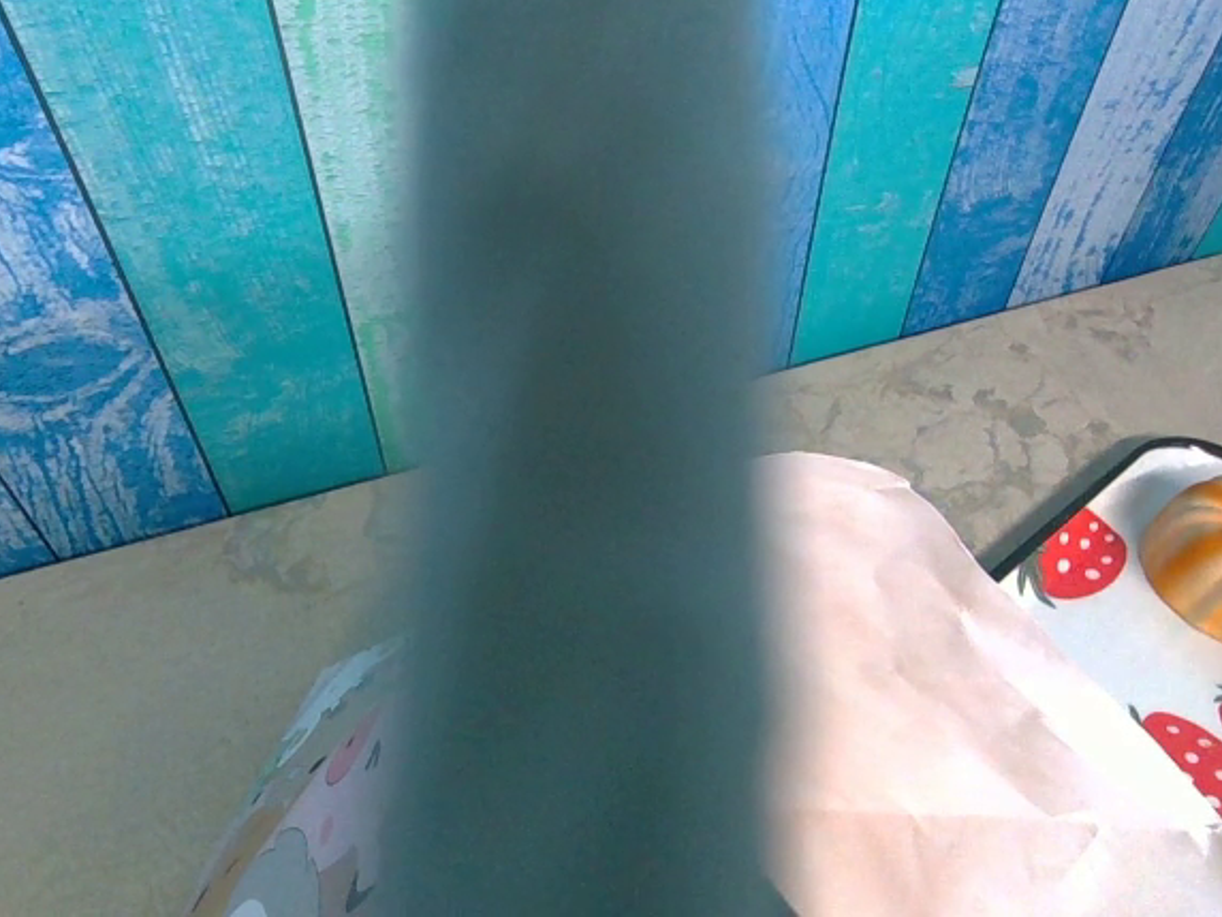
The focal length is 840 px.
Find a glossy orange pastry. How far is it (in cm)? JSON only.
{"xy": [1210, 544], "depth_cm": 40.9}
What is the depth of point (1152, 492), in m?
0.476
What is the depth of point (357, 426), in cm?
49.3
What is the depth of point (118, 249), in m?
0.379
